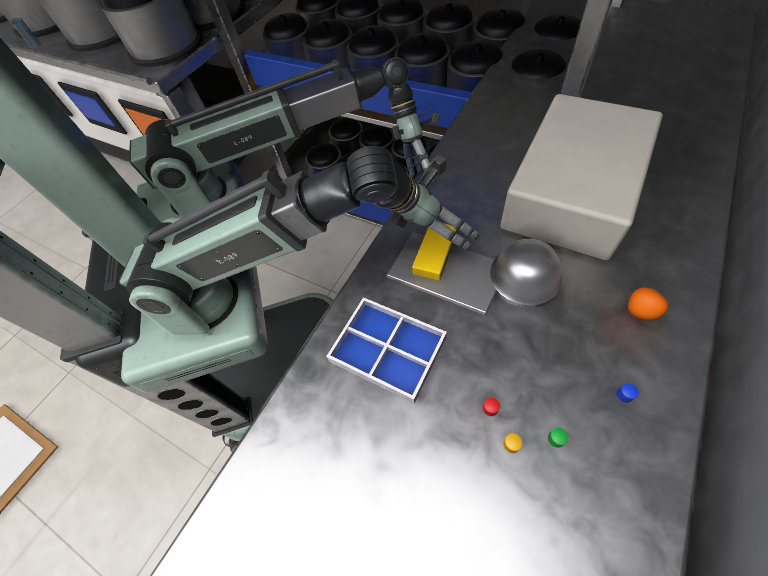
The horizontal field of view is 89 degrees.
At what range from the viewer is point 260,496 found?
2.095 ft

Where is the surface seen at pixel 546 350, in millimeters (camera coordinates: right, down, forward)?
(296, 114, 717)

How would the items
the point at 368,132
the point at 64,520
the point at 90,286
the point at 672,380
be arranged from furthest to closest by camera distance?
1. the point at 368,132
2. the point at 64,520
3. the point at 90,286
4. the point at 672,380

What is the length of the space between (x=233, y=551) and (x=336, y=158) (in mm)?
1778

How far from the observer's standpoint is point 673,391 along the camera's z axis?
65.6 centimetres

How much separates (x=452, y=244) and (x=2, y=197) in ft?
10.626

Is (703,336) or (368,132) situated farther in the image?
(368,132)

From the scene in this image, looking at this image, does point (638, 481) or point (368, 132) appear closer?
point (638, 481)

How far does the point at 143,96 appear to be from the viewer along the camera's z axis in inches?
58.04

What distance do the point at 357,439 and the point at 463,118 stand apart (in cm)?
89.0

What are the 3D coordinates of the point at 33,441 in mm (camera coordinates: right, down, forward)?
(-1473, 645, 1652)

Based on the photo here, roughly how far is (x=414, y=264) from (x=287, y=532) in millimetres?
512

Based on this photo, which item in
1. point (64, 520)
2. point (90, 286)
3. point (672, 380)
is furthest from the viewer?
point (64, 520)

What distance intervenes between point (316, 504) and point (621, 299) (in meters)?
0.662

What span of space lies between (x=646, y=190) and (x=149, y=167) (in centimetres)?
110.8

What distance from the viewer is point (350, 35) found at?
4.785 feet

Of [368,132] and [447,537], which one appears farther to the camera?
[368,132]

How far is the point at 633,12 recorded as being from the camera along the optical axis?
129.8 centimetres

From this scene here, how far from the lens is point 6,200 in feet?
8.464

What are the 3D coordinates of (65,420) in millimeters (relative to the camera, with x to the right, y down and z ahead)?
(-1386, 577, 1711)

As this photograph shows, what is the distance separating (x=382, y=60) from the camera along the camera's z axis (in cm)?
137.6

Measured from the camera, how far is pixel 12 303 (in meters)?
0.650

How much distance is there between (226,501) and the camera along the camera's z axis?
64.0cm
